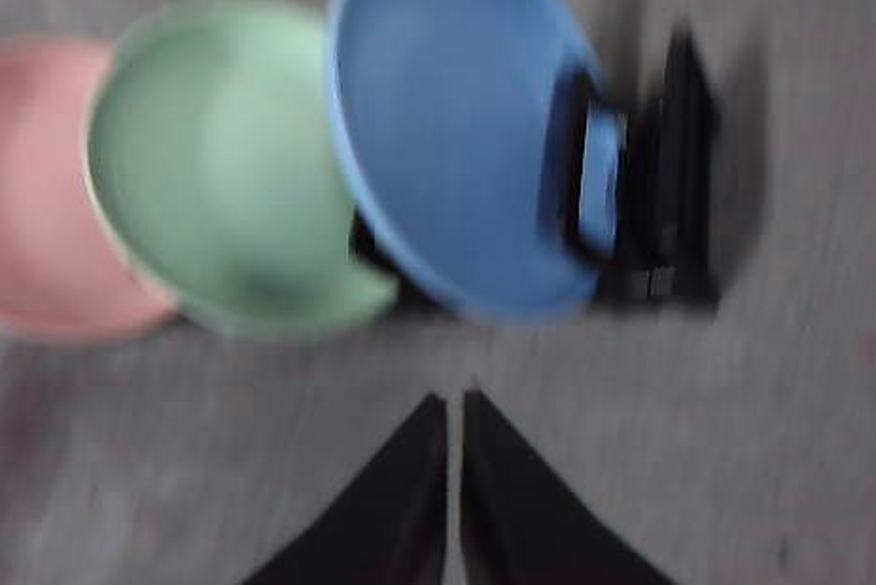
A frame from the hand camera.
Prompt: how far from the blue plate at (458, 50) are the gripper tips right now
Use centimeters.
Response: approximately 30.6 centimeters

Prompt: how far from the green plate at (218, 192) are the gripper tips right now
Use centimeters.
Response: approximately 37.9 centimeters

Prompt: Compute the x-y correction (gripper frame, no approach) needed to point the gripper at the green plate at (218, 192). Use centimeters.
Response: left 13.0 centimeters / down 8.7 centimeters

